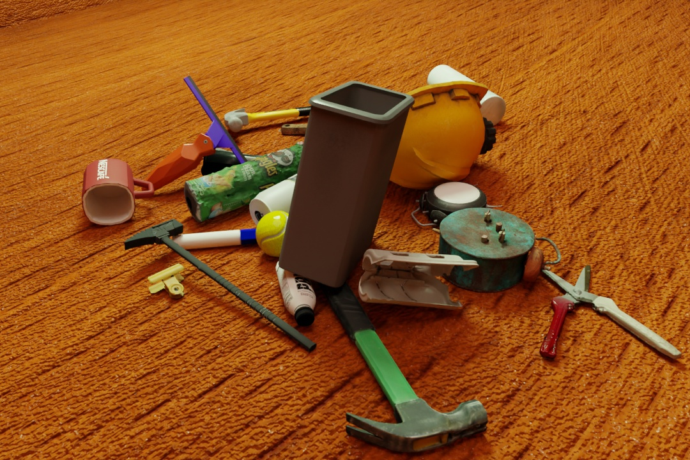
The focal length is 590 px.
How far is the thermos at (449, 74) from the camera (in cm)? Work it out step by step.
Edge pixels: (431, 70), (504, 114)
True size across the line of sight ≈ 18.3 cm
Apparent size = √((504 - 431)² + (114 - 70)²) = 85 px
Distance = focal length × true size / apparent size = 590 × 18.3 / 85 = 127.0 cm
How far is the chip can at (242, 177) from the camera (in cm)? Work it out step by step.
Edge pixels: (187, 203), (300, 160)
True size across the line of sight ≈ 20.3 cm
Apparent size = √((300 - 187)² + (203 - 160)²) = 121 px
Distance = focal length × true size / apparent size = 590 × 20.3 / 121 = 99.0 cm
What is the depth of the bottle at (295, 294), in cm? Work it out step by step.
Edge pixels: (276, 263), (311, 324)
True size across the line of sight ≈ 9.1 cm
Apparent size = √((311 - 276)² + (324 - 263)²) = 70 px
Distance = focal length × true size / apparent size = 590 × 9.1 / 70 = 76.7 cm
